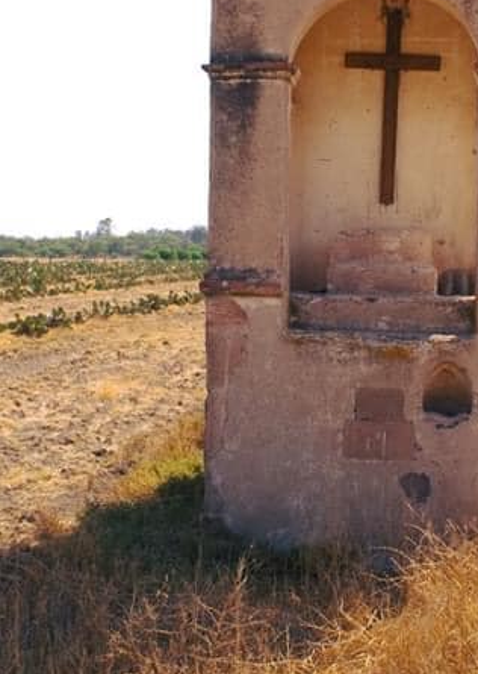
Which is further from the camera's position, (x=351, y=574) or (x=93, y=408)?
(x=93, y=408)

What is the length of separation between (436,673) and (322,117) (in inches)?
202

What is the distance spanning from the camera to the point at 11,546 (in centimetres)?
746

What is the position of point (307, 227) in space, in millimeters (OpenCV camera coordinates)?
(590, -933, 8545)

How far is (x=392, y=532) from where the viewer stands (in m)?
6.82

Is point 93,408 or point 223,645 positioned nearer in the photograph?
point 223,645

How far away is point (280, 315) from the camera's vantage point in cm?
691

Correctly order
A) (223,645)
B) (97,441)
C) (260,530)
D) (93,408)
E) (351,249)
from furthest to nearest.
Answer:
(93,408) → (97,441) → (351,249) → (260,530) → (223,645)

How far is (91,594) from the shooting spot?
5.76 metres

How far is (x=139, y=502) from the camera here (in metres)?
7.93

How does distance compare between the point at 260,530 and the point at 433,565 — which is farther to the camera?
the point at 260,530

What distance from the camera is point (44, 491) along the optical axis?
9192 mm

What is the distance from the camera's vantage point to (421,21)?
8.18 metres

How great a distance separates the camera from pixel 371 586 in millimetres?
6019

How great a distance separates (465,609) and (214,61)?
3.96 m

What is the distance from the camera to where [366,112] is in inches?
330

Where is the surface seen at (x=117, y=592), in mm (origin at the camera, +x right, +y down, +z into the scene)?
(-688, 1456, 5982)

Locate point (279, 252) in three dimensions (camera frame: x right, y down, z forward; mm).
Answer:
(277, -584, 6883)

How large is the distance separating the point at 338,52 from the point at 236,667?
537 cm

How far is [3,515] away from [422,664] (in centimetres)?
472

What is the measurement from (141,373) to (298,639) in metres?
11.6

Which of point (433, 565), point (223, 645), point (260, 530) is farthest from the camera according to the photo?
point (260, 530)

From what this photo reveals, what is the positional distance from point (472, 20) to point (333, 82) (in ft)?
6.23
